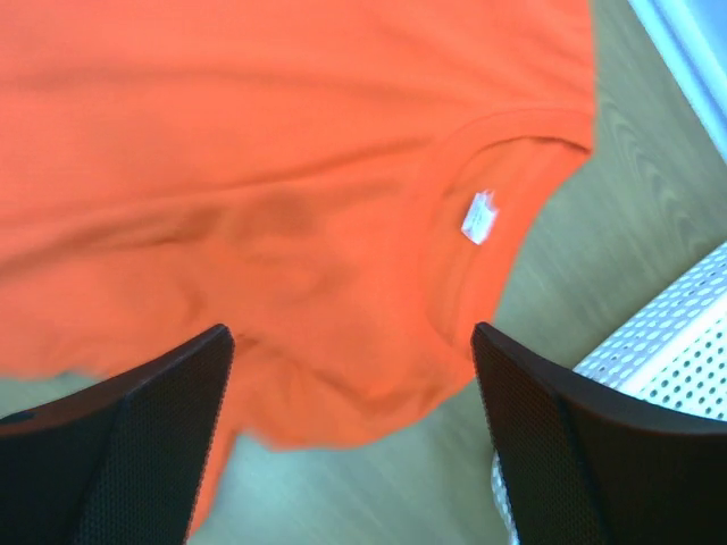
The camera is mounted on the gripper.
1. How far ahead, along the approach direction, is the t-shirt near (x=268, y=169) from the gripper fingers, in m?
0.152 m
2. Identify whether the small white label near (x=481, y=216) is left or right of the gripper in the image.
right
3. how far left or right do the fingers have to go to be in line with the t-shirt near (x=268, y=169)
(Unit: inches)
2.2 in to the left
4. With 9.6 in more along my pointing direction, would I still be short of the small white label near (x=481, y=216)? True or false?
false
